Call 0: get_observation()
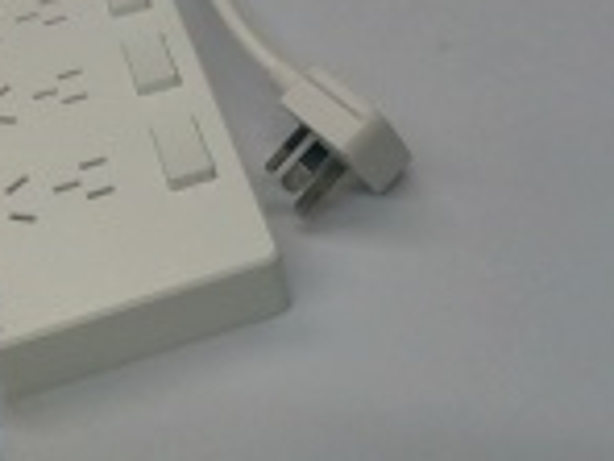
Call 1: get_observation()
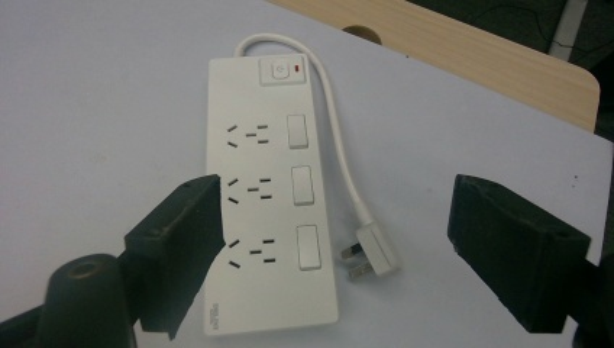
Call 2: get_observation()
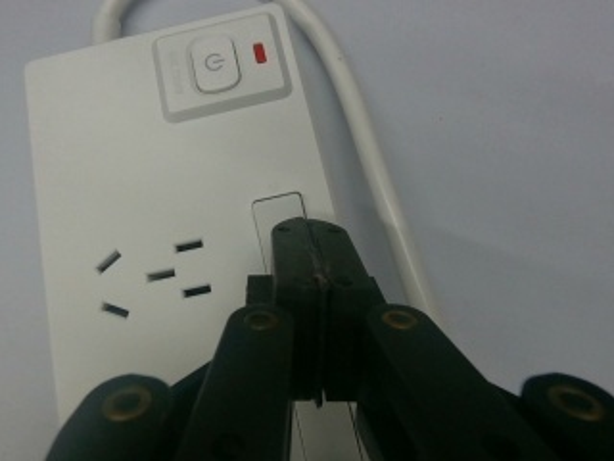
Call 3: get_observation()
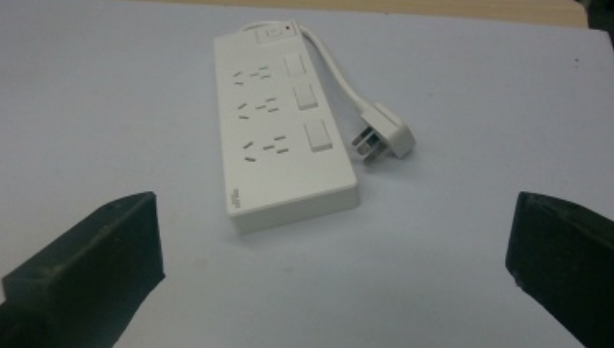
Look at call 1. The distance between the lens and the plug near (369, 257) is 0.206 meters.
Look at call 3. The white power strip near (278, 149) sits 0.252 meters from the camera.
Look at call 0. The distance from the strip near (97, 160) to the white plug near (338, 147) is 0.073 meters.
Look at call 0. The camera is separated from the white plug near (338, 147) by 0.260 meters.
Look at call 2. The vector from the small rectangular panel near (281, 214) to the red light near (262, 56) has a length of 0.047 meters.
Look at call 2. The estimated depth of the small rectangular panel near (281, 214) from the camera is 0.114 meters.
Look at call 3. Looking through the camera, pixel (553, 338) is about 0.180 meters away.
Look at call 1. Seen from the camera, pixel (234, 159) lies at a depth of 0.234 meters.
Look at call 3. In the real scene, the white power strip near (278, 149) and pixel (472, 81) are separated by 0.179 meters, point to point.
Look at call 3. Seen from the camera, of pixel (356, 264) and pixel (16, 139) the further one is pixel (16, 139).
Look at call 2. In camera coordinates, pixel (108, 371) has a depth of 0.107 meters.
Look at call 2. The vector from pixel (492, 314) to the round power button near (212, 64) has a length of 0.114 meters.
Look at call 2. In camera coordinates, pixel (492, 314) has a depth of 0.134 meters.
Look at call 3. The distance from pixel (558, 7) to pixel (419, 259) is 0.358 meters.
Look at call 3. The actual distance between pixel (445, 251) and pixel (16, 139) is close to 0.388 meters.
